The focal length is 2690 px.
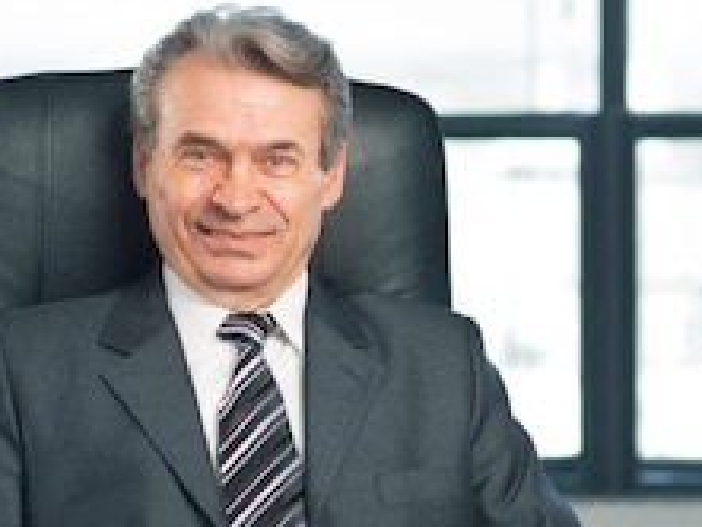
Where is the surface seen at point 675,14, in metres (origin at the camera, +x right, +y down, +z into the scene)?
(0.53, -0.41, 4.46)

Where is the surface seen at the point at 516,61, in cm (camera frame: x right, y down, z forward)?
(27, -33, 445)

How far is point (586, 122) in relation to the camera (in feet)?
14.5

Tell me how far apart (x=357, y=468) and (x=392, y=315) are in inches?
7.6

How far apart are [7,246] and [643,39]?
1.98 m

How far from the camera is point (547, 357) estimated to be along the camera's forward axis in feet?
14.5

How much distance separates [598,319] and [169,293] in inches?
70.7

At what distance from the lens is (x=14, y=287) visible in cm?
270

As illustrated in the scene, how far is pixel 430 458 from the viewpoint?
262 cm

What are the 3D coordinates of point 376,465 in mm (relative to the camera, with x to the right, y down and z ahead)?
(25, 195, 2596)

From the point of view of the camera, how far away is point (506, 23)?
445 centimetres

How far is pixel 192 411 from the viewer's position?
2.59 m

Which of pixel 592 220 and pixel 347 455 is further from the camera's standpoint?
pixel 592 220

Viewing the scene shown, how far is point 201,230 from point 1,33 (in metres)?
1.90

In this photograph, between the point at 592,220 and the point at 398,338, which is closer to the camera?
the point at 398,338

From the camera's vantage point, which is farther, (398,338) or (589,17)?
(589,17)

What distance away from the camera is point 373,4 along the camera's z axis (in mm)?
4437

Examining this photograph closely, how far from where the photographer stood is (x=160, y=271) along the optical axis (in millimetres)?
2717

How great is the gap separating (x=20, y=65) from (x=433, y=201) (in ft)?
5.89

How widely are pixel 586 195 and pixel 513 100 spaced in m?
0.20

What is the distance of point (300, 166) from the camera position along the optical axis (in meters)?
2.65
